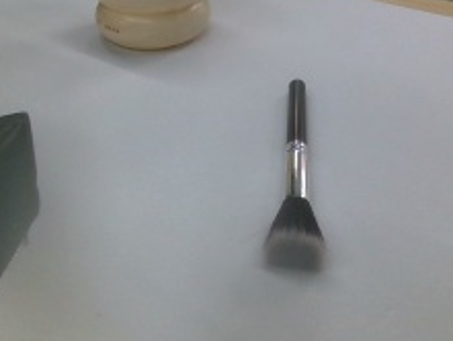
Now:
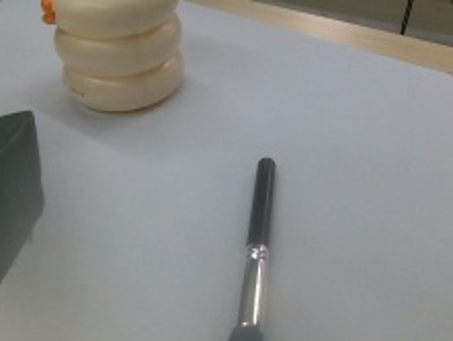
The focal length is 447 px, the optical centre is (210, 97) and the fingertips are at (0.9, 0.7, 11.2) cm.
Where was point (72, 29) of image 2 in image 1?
out of view
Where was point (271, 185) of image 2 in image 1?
[303, 100]
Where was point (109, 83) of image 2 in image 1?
[143, 20]
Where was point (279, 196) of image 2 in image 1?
[311, 113]
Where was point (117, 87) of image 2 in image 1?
[150, 24]
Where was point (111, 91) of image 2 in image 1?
[145, 27]
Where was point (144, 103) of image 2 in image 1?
[175, 41]
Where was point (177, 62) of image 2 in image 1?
[204, 7]
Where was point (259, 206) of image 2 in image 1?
[295, 113]
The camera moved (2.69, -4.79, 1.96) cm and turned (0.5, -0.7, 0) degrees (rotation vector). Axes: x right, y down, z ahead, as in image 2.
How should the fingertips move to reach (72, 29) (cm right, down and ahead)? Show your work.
Match in image 1: out of view, so can't triangulate
Estimated depth ≈ 31.9 cm
Right of the camera = (x - centre x) * depth / focal length = (72 - 210) * 31.9 / 447 = -9.8 cm
Down from the camera = (y - centre y) * depth / focal length = (29 - 97) * 31.9 / 447 = -4.9 cm
From the fingertips = (right, down, depth) - fingertips = (-9.8, -4.9, 31.9) - (0.9, 0.7, 11.2) = (-10.7, -5.6, 20.7) cm
Would closing now pinch that exact spot? no
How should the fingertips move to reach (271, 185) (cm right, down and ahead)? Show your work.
Match in image 1: (303, 100)
Lens distortion: small
Without the rotation = (303, 100) rotated by (-0.5, 0.7, 0) degrees = (309, 104)
Shift in y = 104 - 185 = -81 px
Pixels from centre = 104 - 97 = 7 px
Depth = (focal length * move down - pixels from centre * move ahead) / shift = (447 * (-4.79) - 7 * 1.96) / (-81) = (-2141.13 - 13.72) / (-81) = -2154.85 / (-81) = 26.6 cm
Right of the camera = (x - centre x) * depth / focal length = (271 - 210) * 26.6 / 447 = 3.6 cm
Down from the camera = (y - centre y) * depth / focal length = (185 - 97) * 26.6 / 447 = 5.2 cm
From the fingertips = (right, down, depth) - fingertips = (3.6, 5.2, 26.6) - (0.9, 0.7, 11.2) = (2.7, 4.5, 15.4) cm
Would closing now pinch that exact spot? no
